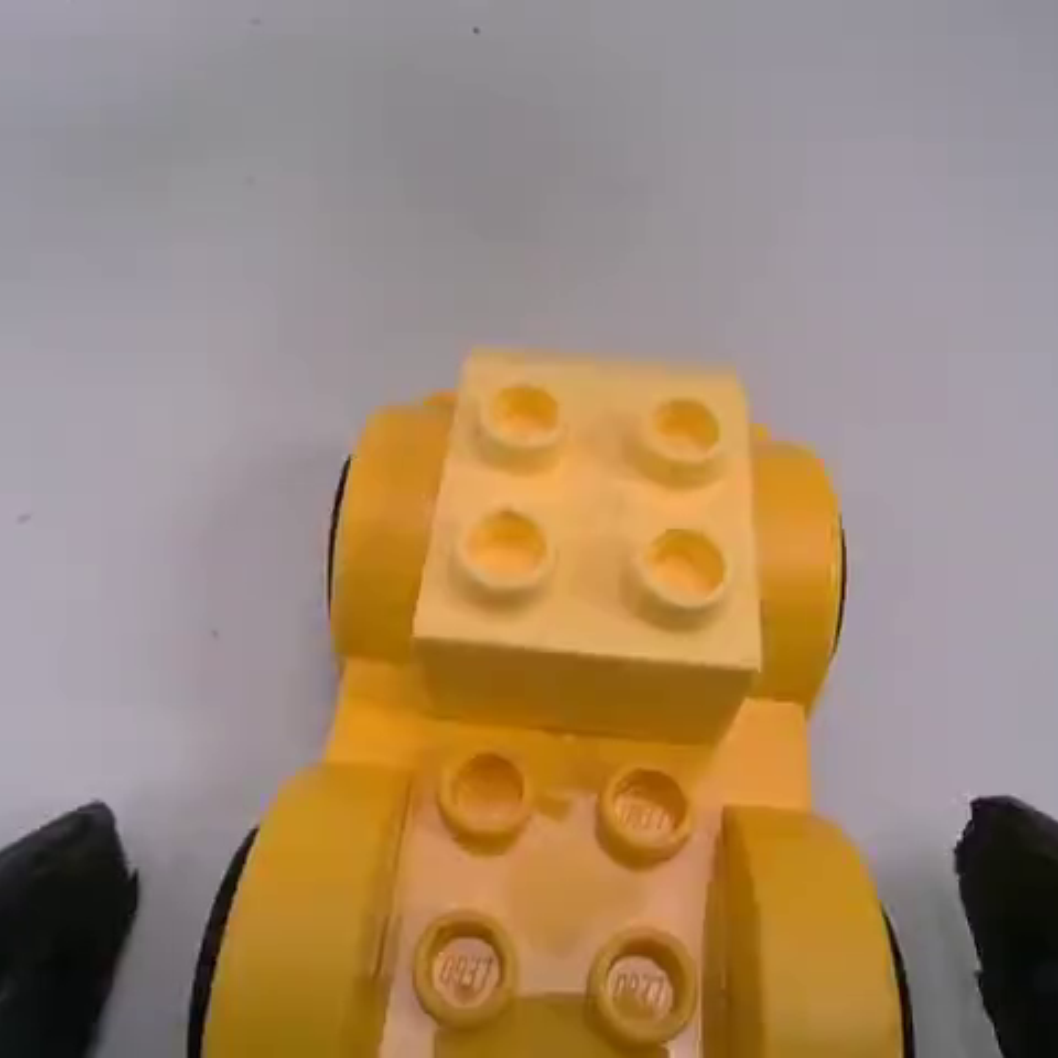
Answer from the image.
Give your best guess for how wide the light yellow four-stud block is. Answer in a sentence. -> To fit around the light yellow four-stud block, the fingers should spread 33 mm.
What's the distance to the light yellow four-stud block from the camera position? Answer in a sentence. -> The distance from the camera to the light yellow four-stud block comes out to 87 mm.
